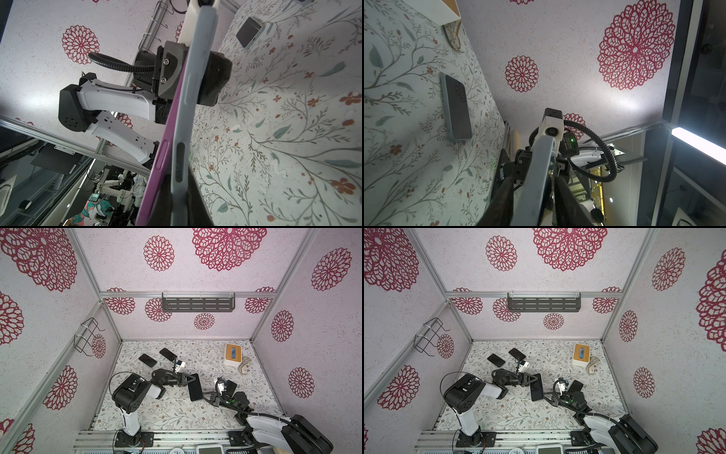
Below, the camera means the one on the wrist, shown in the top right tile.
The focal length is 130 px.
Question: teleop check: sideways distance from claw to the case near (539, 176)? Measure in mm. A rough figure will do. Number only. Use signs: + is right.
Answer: 3

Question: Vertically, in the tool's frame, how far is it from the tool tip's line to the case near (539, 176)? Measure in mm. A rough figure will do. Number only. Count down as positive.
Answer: -18

